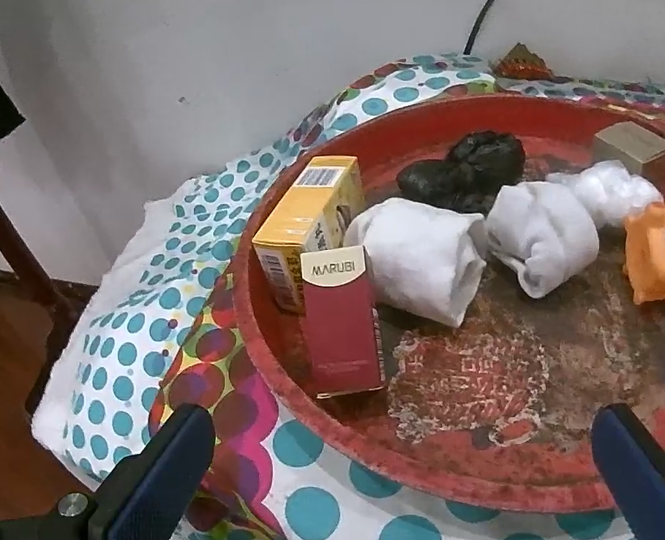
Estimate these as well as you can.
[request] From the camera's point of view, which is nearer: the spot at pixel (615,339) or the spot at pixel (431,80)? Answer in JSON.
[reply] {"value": "spot at pixel (615,339)"}
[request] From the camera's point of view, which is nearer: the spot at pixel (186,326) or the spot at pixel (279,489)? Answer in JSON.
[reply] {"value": "spot at pixel (279,489)"}
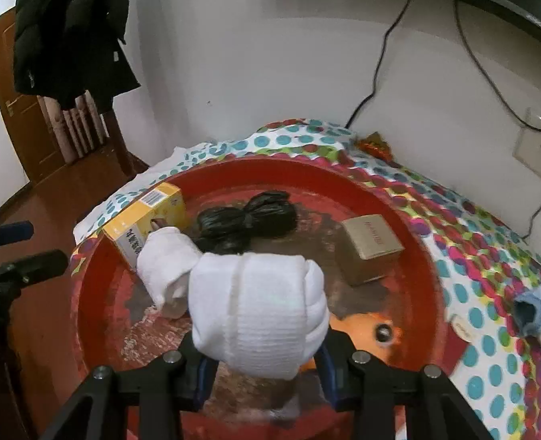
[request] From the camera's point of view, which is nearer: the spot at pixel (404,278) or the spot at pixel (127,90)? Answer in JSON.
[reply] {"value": "spot at pixel (404,278)"}
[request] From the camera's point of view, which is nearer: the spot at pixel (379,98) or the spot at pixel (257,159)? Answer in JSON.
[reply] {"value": "spot at pixel (257,159)"}
